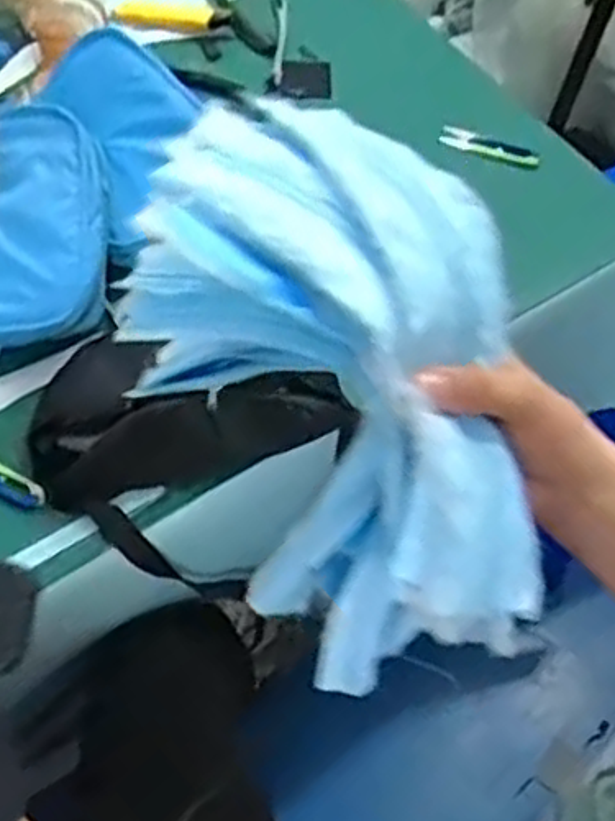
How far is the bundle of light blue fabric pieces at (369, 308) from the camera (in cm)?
49.8
